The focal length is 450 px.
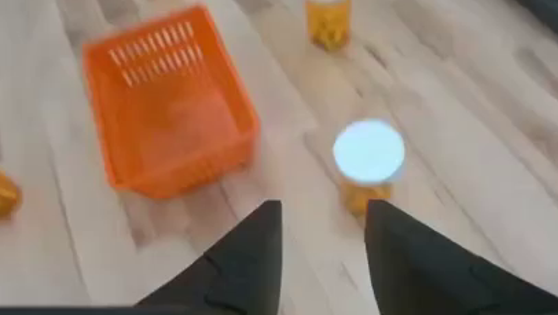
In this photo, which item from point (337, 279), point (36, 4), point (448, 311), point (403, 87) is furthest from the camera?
point (36, 4)

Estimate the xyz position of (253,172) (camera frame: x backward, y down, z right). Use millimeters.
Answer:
(-362, 12, -21)

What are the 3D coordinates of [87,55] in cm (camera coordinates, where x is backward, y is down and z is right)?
(-37.2, -8.5, -16.1)

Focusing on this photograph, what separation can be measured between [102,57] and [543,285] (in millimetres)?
379

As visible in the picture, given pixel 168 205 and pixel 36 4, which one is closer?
pixel 168 205

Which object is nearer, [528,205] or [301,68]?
[528,205]

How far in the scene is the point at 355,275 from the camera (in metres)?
0.313

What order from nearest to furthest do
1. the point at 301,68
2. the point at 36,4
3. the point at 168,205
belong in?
the point at 168,205
the point at 301,68
the point at 36,4

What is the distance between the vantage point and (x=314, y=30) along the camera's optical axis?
0.406m

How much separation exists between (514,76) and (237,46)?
251mm

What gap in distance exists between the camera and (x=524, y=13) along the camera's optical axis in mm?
405

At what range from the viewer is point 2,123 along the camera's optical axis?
0.424m

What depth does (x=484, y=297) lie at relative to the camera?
0.061 m

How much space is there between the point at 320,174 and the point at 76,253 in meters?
0.200

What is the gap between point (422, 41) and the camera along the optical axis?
40.5 cm

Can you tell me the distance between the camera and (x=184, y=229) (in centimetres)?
34.7

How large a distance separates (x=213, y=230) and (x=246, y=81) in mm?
142

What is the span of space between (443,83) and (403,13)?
9.0cm

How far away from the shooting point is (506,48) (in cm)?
38.9

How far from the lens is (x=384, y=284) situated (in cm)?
9.1

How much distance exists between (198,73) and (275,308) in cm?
35.4

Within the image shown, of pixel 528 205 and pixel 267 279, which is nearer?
pixel 267 279

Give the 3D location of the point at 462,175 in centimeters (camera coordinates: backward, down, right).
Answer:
(-33.8, 1.3, 13.9)
